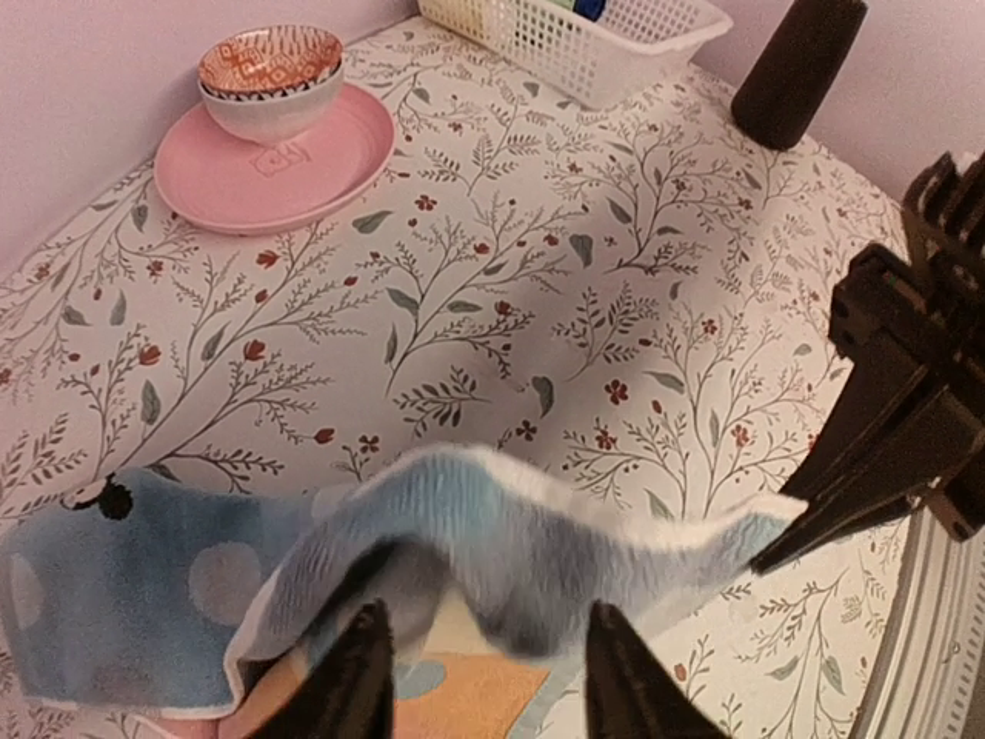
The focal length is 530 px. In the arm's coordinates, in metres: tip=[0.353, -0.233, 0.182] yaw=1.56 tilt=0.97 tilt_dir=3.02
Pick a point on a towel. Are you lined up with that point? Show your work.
Towel: pixel (159, 596)
Where the gripper would land if lowered vertically: (435, 631)
Gap right in the picture ≈ -0.151 m
Gap up in the picture ≈ -0.001 m
Picture right, in the arm's axes = (cos(yaw), sin(yaw)) = (cos(1.56), sin(1.56)) = (0.011, 1.000)
Picture up, in the arm's axes = (-sin(yaw), cos(yaw)) = (-1.000, 0.011)
Move = gap right * picture right + gap up * picture up = -0.151 * (0.011, 1.000) + (-0.001) * (-1.000, 0.011) = (-0.001, -0.151) m
Target = tip + move = (0.353, -0.233) + (-0.001, -0.151) = (0.352, -0.384) m
Distance to move = sqrt((-0.001)^2 + (-0.151)^2) = 0.151 m
Lined up (within 0.02 m)? 0.151 >= 0.02, so no
